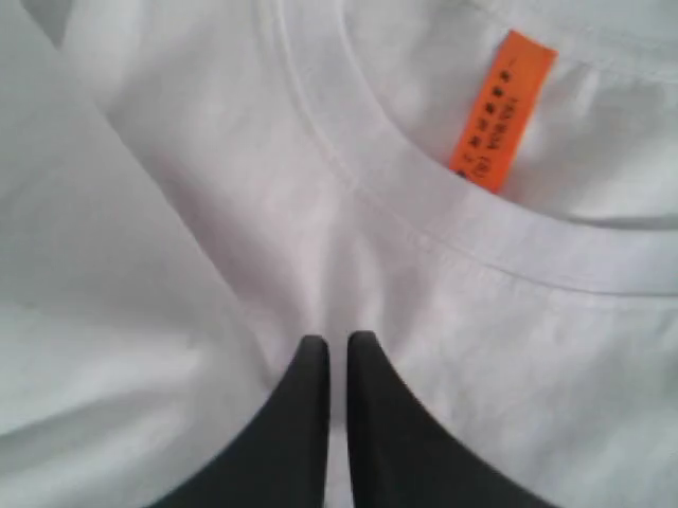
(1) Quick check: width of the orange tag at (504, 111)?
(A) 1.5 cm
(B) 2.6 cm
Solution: A
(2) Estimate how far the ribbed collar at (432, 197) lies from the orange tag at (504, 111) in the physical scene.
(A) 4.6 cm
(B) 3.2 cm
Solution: B
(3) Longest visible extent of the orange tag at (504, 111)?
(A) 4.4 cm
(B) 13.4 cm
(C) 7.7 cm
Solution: A
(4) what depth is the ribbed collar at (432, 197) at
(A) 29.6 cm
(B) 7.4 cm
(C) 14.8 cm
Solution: C
